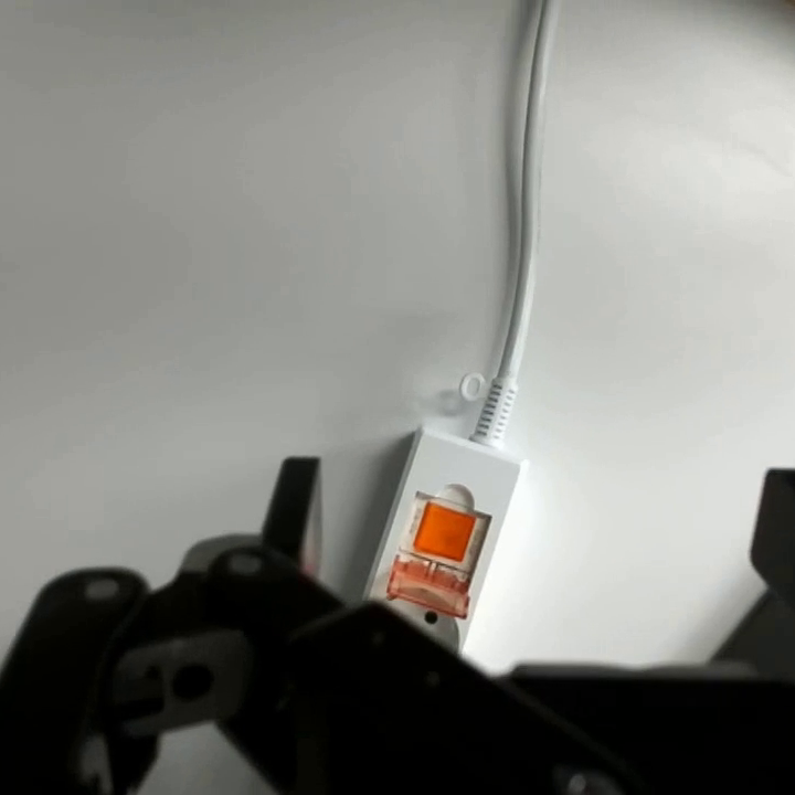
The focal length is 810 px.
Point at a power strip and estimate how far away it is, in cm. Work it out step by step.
Location: (462, 473)
Endpoints: (389, 519), (491, 554)
Size in the image = √((491 - 389)² + (554 - 519)²) = 108 px
Actual size ≈ 4.7 cm
Depth = focal length · actual size / size in the image = 810 · 4.7 / 108 = 35.2 cm
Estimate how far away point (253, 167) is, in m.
0.38
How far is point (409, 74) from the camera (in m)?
0.38
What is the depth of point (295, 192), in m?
0.38
